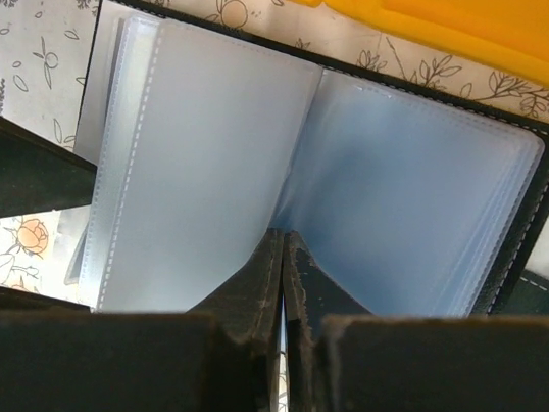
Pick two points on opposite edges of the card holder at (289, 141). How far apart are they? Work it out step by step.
Physical size ≈ 15.1 cm
Opposite edges: (77, 143), (516, 275)
Size in pixels = √((516 - 77)² + (275 - 143)²) = 458 px
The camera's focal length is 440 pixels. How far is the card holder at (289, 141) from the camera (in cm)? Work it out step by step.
Distance = focal length · physical size / size in pixels = 440 · 15.1 / 458 = 14.5 cm
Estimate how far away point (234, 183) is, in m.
0.137
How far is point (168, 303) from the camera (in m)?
0.147
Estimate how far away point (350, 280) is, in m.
0.138
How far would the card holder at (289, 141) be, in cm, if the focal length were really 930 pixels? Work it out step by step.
Distance = focal length · physical size / size in pixels = 930 · 15.1 / 458 = 30.7 cm
